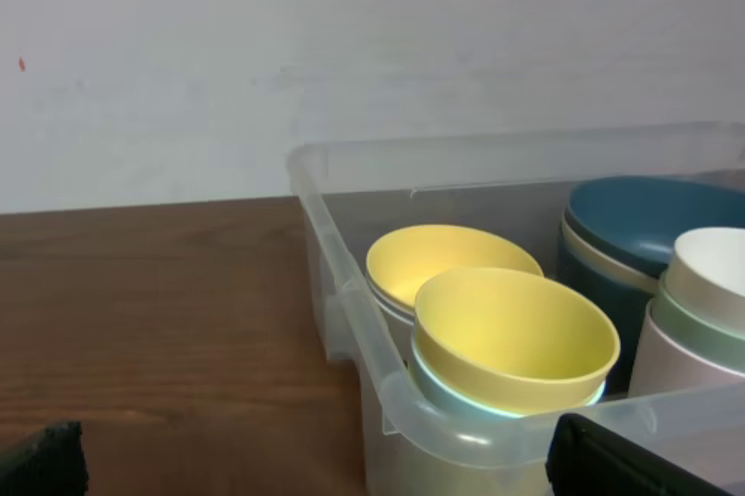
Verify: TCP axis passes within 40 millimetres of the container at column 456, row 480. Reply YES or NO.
NO
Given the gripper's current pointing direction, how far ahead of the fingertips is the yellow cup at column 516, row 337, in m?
0.113 metres
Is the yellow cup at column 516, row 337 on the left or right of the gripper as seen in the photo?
right
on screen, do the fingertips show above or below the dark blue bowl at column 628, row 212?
below
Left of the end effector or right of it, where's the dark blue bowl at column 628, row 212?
right
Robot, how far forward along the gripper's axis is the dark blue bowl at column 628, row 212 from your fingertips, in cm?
31.4 centimetres
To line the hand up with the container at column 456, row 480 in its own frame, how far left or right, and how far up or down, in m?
0.055 metres right, then 0.074 metres down
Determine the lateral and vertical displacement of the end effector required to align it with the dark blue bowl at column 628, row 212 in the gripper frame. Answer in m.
0.268 metres right, then 0.061 metres down
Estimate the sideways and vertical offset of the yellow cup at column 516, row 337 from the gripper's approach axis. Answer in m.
0.095 metres right, then 0.051 metres down
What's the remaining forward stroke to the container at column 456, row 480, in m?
0.055 metres
